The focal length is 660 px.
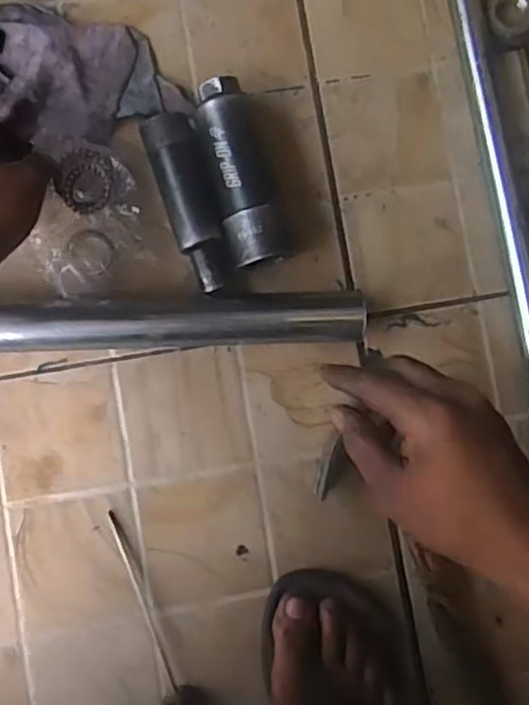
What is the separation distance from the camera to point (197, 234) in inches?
19.83

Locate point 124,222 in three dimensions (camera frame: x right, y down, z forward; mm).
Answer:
(-110, -102, 511)

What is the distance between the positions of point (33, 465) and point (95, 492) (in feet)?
0.176

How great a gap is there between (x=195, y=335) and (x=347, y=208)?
0.554ft

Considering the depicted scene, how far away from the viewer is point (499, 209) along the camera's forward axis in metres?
0.544

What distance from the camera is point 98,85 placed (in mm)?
520

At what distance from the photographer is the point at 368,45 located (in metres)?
0.554

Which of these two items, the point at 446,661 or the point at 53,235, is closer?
the point at 53,235

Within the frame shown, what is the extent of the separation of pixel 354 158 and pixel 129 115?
0.189m

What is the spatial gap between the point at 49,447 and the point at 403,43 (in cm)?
44.8

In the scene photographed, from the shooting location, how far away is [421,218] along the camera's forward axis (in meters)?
0.558

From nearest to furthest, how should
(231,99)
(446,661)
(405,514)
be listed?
(405,514) < (231,99) < (446,661)

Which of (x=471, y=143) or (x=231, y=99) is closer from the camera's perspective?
(x=231, y=99)

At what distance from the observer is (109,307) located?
0.523 meters

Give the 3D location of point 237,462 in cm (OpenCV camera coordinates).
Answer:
(-2.2, 8.7, 53.7)

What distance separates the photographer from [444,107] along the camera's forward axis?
0.558m

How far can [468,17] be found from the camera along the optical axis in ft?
1.778

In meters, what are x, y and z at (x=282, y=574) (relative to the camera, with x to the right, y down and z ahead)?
(0.014, 0.177, 0.544)

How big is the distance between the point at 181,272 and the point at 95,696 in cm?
33.8

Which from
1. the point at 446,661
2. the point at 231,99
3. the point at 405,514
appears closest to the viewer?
the point at 405,514

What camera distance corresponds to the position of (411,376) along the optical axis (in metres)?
0.385

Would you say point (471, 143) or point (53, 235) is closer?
point (53, 235)

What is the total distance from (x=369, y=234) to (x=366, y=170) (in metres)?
0.054
